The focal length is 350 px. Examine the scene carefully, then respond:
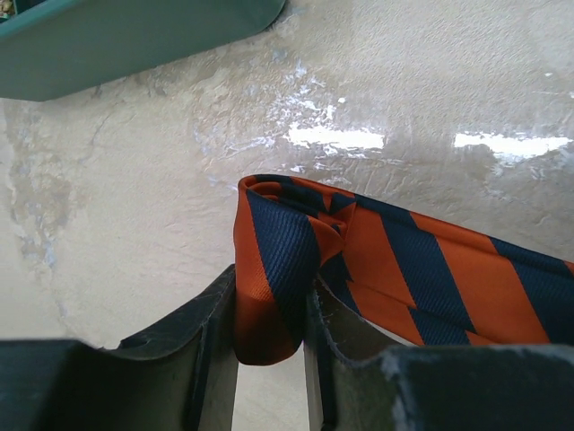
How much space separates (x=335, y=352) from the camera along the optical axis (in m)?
0.067

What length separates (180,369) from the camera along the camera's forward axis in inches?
2.22

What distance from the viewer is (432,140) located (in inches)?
6.09

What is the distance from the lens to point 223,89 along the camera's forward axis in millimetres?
195

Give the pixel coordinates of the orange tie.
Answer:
(404, 260)

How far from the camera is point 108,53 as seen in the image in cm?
17.5

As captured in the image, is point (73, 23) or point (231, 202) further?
point (231, 202)

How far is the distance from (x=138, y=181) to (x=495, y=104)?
0.674ft

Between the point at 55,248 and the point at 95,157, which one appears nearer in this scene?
the point at 95,157

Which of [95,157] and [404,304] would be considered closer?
[404,304]

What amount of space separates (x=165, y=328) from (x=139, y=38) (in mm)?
140

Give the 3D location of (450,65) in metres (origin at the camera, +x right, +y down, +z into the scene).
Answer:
(0.067, -0.065, 0.148)

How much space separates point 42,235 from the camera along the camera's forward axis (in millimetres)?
279

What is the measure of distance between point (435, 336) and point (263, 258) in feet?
0.317

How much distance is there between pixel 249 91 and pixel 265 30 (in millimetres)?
31

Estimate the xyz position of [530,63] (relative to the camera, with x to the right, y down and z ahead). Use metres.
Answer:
(0.094, -0.061, 0.137)

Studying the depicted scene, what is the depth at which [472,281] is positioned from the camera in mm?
151

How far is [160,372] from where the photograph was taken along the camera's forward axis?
48 millimetres
